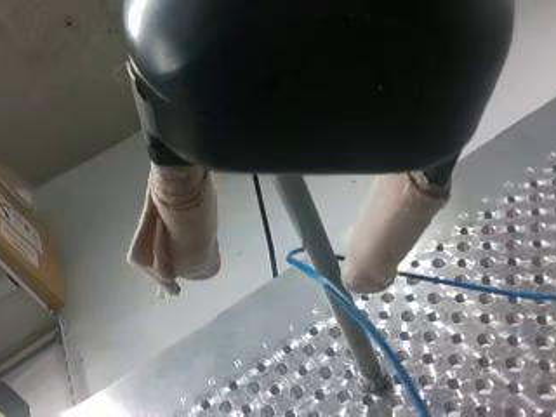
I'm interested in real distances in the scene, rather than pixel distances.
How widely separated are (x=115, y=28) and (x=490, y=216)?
2102 mm

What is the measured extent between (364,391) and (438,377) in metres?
0.04

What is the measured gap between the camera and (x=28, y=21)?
1.98 metres

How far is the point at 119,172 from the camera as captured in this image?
2.12 m

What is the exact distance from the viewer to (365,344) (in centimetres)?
27.1

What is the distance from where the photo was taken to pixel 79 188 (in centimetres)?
213.1

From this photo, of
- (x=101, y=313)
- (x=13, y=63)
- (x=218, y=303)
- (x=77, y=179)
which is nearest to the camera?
(x=218, y=303)

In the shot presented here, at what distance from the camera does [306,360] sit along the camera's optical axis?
1.042 ft

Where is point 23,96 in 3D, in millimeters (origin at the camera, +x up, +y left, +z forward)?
(440, 1000, 2061)

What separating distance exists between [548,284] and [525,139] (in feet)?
0.47

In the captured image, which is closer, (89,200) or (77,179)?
(89,200)

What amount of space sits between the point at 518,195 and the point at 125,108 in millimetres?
2154

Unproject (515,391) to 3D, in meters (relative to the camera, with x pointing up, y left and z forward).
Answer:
(-0.090, -0.116, 0.262)

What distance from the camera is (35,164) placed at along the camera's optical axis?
218.2 centimetres

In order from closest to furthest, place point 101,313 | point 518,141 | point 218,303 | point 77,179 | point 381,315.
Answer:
point 381,315
point 518,141
point 218,303
point 101,313
point 77,179

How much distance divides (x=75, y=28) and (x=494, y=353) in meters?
2.16

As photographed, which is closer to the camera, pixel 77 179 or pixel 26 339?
pixel 26 339

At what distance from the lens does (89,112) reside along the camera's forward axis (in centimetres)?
222.5

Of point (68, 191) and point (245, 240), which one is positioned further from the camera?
point (68, 191)

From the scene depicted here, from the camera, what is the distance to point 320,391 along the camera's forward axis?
29.8cm

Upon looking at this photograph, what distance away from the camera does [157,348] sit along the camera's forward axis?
1.31 m

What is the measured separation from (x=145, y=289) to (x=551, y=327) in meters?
1.34

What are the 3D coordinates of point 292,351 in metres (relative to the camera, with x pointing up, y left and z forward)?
(-0.089, -0.009, 0.326)
